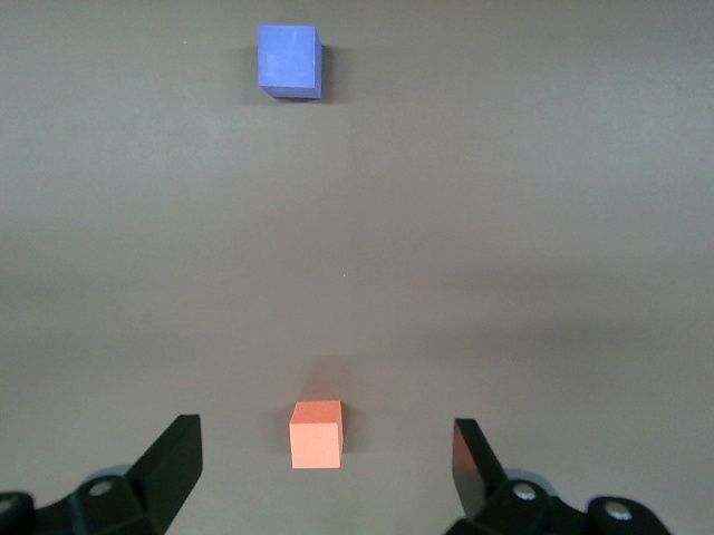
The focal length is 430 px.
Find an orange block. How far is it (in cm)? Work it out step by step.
Pixel: (316, 436)
Endpoints: (316, 400), (316, 468)
Apparent size = 468 − 400 = 68 px
True size ≈ 8.5 cm
Distance = focal length × true size ÷ apparent size = 430 × 8.5 ÷ 68 = 53.8 cm
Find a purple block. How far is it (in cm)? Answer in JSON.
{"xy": [290, 62], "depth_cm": 44.8}
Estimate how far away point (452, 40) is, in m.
0.499
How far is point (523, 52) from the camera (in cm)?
50.0
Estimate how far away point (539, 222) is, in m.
0.540
